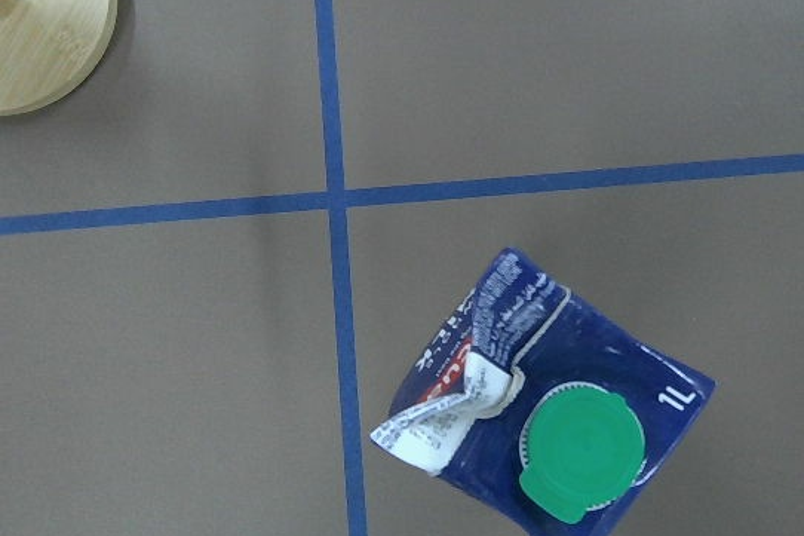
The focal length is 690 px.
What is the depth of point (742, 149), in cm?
38.7
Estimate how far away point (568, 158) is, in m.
0.388
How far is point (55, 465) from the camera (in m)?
0.378
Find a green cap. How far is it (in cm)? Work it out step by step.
Location: (585, 434)
Edges: (550, 513), (610, 393)
Apparent span = sqrt((610 - 550)^2 + (513 - 393)^2) = 134 px
Actual span ≈ 3.5 cm
Distance from the camera = focal length * actual span / apparent span = 690 * 3.5 / 134 = 18.0 cm
